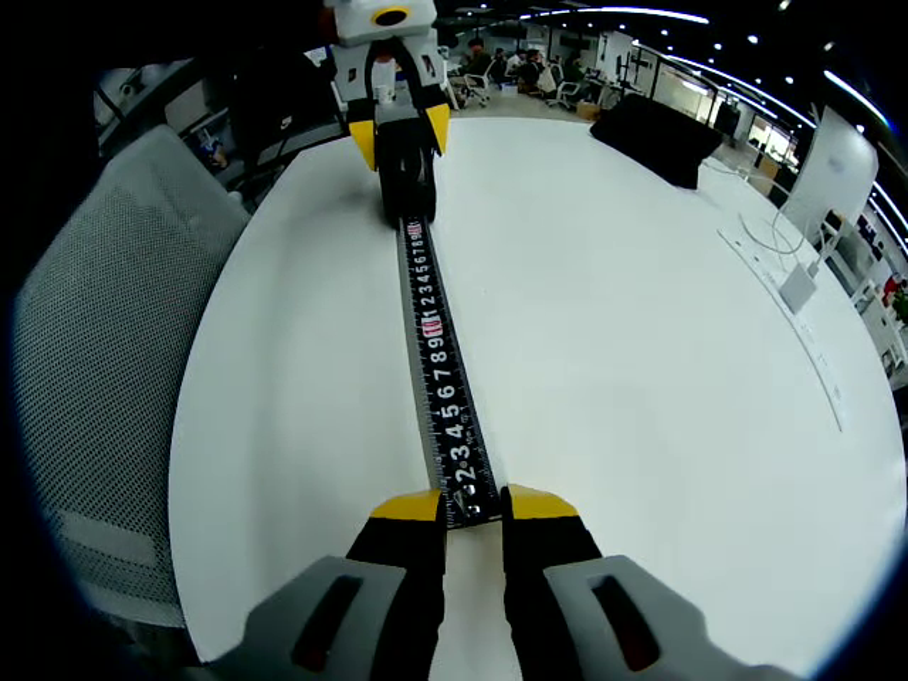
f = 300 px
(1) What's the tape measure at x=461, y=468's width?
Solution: That'd be about 27 mm.
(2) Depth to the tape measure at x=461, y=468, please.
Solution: 125 mm.
